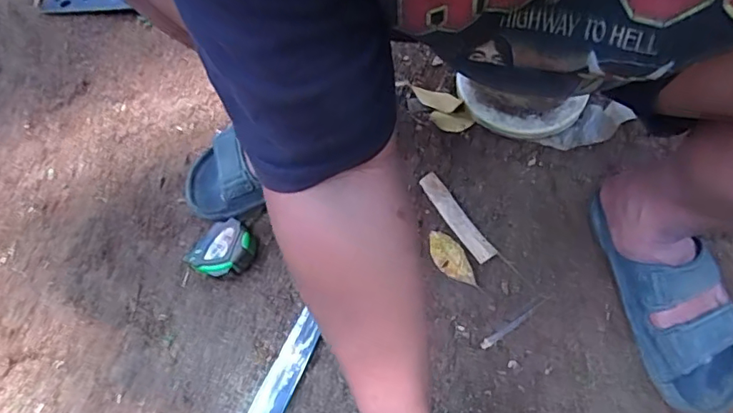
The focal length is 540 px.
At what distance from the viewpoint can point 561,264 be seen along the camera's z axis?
676 mm

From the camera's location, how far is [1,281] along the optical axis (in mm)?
731

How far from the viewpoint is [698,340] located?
1.884ft

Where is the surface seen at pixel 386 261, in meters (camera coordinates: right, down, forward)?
(0.014, 0.038, 0.368)

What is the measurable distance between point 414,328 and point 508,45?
0.667 feet

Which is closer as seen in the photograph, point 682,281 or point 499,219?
point 682,281

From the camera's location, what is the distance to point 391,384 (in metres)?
0.385

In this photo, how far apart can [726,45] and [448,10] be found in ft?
0.450

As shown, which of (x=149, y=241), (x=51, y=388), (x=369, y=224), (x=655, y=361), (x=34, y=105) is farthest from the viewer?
(x=34, y=105)

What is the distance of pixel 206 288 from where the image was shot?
70.6cm

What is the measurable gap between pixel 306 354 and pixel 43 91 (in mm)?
608

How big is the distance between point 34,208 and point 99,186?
8.9cm

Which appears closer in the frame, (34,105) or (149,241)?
(149,241)

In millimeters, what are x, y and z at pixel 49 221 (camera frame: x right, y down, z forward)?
(-437, 21, 769)

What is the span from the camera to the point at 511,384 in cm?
62.2

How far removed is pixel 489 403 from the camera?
0.615 meters

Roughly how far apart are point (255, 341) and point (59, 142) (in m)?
0.441

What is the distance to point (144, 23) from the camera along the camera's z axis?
94.3cm

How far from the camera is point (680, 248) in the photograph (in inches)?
23.24

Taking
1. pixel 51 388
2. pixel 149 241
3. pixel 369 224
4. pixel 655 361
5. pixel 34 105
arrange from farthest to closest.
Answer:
1. pixel 34 105
2. pixel 149 241
3. pixel 51 388
4. pixel 655 361
5. pixel 369 224

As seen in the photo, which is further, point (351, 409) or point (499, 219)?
point (499, 219)

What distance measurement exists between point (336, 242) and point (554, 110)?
538 mm

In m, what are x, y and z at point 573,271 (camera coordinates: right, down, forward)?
(0.263, 0.083, 0.670)
